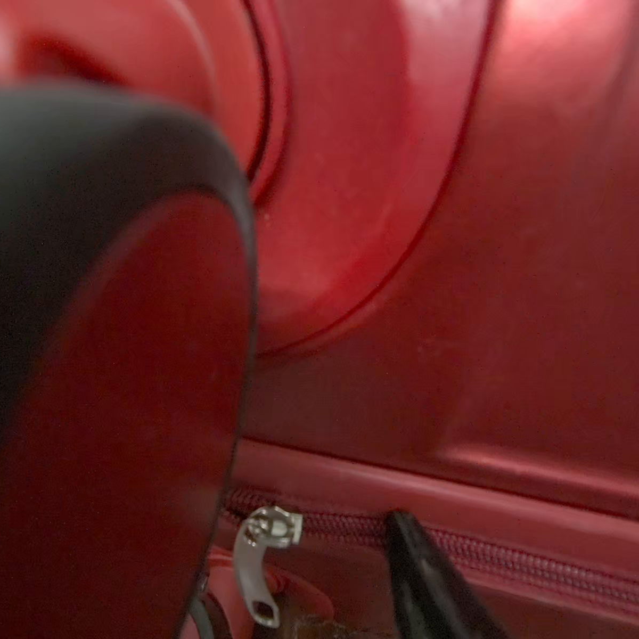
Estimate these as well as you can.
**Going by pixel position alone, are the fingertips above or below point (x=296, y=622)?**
above

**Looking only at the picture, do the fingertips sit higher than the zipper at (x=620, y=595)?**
yes

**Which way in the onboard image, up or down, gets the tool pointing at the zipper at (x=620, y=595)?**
down

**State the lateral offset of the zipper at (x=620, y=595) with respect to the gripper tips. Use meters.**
right 0.102 m

